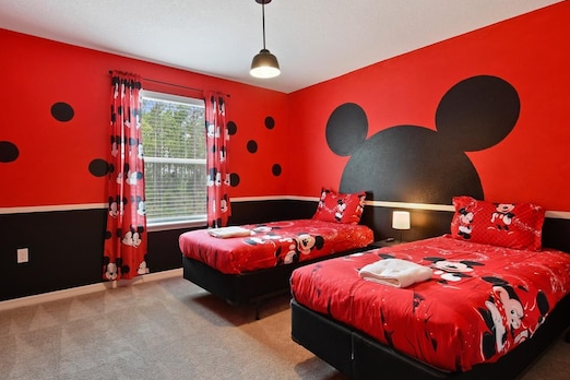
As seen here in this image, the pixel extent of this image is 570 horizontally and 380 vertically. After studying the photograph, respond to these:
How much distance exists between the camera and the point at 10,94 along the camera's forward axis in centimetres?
287

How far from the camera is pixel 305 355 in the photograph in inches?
89.7

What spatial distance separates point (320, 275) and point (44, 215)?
2.89m

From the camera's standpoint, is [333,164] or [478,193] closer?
[478,193]

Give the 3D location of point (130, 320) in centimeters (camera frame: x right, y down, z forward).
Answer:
(-138, 115, 275)

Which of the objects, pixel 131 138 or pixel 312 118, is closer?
pixel 131 138

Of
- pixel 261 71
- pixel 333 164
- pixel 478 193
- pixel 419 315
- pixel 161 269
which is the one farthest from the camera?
pixel 333 164

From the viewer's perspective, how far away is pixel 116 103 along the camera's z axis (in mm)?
3457

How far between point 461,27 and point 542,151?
1364 mm

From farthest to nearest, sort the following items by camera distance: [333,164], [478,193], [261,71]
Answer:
[333,164] → [478,193] → [261,71]

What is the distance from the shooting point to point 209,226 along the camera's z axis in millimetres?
4265

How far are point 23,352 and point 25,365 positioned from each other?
0.21 meters

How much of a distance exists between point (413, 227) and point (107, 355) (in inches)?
124

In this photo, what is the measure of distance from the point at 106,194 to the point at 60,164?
55cm

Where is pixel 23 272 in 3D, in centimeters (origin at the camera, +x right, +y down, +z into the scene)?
(-258, 81, 297)

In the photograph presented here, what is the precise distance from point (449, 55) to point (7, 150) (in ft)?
14.9

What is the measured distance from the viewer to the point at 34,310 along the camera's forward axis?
2.87m

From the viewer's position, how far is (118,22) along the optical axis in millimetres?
2765

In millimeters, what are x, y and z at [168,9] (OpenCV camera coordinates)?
(-1003, -1553, 2569)

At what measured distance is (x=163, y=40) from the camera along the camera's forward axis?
3179 mm

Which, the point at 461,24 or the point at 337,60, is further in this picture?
the point at 337,60

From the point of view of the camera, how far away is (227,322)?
9.01 ft

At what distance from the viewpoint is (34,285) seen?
3.03 meters
